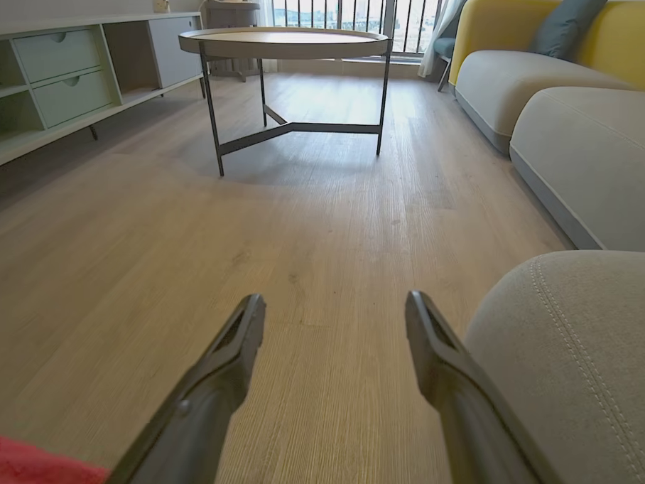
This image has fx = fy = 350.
Operator: Camera-to-point at (109, 237) range?
Robot: 1.05 m.
Operator: please estimate depth for the point at (111, 312)
Robot: 0.80 m.
Operator: Work out whether the point at (199, 289) or the point at (268, 164) is the more distant one.
Robot: The point at (268, 164).
Operator: Pick the farther one: the point at (425, 46) or the point at (495, 135).
Robot: The point at (425, 46).
Operator: Between the point at (425, 46) and the point at (268, 164), what's the distance?
Robot: 2.62 m.
Operator: Give me the depth of the point at (231, 75).
Robot: 3.13 m.
Operator: Tell me the distance between the point at (199, 289) and the point at (231, 75).
Robot: 2.82 m.
